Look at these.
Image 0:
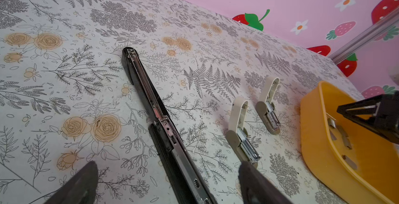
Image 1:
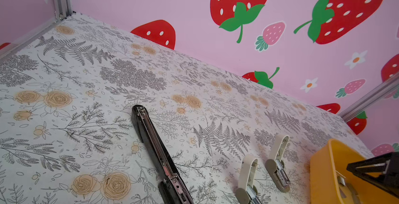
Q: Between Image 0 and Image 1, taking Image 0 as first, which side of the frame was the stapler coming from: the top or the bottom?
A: The top
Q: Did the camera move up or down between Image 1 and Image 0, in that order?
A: Down
